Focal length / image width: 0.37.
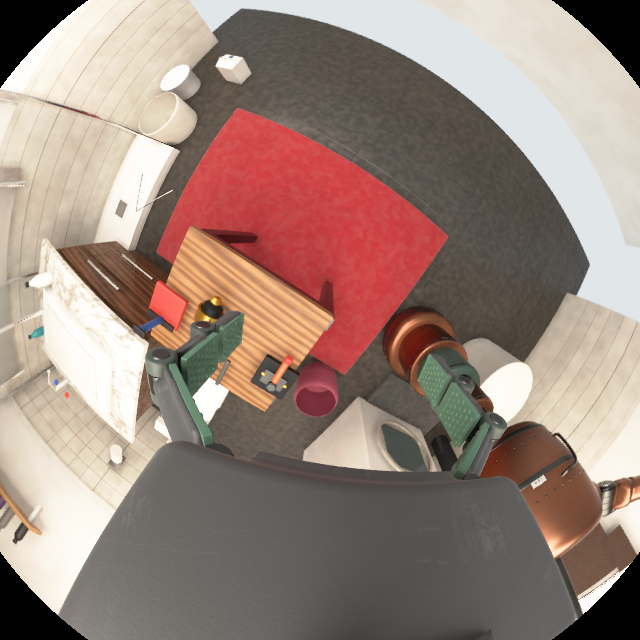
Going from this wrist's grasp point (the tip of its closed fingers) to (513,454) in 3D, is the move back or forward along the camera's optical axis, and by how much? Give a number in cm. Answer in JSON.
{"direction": "forward", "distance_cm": 26.7}

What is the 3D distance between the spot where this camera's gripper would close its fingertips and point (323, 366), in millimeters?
1546

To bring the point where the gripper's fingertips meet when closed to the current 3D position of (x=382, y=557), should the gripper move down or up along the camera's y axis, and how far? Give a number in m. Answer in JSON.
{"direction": "down", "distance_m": 0.017}

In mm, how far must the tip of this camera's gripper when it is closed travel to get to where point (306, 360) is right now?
1601

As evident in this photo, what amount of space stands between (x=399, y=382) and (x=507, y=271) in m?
1.256

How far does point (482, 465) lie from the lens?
7.2 centimetres

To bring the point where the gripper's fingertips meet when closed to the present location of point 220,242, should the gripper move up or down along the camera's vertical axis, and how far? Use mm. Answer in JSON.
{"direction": "up", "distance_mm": 291}

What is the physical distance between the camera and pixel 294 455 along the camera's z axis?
2.098m

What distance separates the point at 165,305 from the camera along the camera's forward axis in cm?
76.9

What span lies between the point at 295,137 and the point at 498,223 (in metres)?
1.571

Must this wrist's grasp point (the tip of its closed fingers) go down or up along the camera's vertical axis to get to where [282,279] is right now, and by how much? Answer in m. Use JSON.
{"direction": "up", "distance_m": 0.166}

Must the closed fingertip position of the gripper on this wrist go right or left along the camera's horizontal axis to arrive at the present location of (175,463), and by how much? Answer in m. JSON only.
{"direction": "left", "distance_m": 0.039}

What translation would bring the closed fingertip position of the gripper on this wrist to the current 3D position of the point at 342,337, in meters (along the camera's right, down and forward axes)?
(0.144, 0.100, 1.472)

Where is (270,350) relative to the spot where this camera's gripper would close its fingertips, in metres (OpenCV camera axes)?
(-0.189, 0.088, 0.669)

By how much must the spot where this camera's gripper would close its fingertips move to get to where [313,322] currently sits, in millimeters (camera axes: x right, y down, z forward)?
(-33, -13, 628)

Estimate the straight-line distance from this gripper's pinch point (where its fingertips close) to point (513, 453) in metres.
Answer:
0.696

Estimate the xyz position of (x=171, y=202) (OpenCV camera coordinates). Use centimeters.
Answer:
(-111.4, -88.1, 139.4)

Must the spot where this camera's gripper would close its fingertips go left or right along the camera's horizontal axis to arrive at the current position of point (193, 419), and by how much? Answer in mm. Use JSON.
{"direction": "left", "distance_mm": 53}

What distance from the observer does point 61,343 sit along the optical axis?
0.825 meters

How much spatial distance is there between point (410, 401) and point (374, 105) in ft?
7.464
